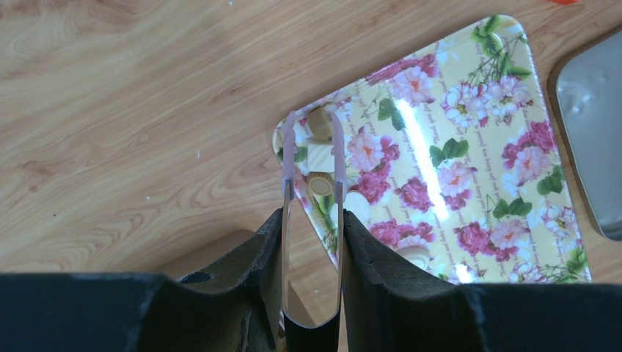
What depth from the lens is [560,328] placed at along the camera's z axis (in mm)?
32

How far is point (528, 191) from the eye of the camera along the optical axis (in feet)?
0.944

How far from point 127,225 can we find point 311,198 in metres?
0.176

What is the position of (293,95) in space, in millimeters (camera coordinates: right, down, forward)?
(-19, -69, 264)

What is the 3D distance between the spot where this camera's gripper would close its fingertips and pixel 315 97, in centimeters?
14.3

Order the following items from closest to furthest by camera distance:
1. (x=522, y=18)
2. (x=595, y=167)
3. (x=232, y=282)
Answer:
(x=232, y=282), (x=522, y=18), (x=595, y=167)

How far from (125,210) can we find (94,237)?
0.044m

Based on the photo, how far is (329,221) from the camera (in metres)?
0.294

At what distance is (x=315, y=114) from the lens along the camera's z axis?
0.261 meters

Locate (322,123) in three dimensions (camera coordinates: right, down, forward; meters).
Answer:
(0.005, -0.046, 0.264)

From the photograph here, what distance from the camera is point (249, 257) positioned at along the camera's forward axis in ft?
0.292

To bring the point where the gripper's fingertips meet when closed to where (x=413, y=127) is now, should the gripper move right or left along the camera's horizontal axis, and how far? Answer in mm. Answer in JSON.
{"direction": "right", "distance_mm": 83}

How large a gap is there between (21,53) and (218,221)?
207mm

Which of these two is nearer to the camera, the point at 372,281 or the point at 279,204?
the point at 372,281

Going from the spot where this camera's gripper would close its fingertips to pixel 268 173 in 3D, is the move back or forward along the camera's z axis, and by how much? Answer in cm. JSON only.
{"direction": "forward", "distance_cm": 13.4}

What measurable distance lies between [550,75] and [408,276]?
0.902ft

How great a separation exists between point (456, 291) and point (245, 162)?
0.848 ft

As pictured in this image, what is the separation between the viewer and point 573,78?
260 mm

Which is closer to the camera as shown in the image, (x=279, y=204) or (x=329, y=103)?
(x=329, y=103)

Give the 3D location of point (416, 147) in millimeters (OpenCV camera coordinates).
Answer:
(86, -27, 273)

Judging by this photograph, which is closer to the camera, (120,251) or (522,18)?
(522,18)

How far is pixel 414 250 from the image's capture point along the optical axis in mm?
296

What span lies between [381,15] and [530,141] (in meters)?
0.168

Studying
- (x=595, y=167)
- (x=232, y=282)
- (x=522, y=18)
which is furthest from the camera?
(x=595, y=167)

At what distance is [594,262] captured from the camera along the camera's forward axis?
31.5cm

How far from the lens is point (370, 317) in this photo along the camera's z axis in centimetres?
6.7

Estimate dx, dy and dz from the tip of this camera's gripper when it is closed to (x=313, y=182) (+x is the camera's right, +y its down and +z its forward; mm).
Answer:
(-1, -14, 122)
